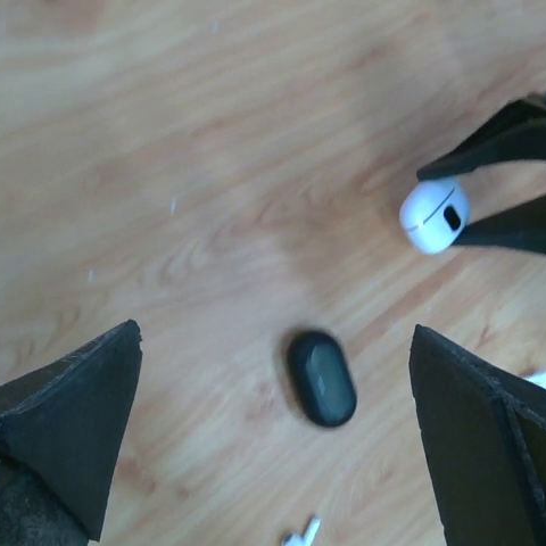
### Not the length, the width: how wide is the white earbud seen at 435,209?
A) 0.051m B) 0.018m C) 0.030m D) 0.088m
A)

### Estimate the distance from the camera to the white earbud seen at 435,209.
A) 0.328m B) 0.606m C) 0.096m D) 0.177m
A)

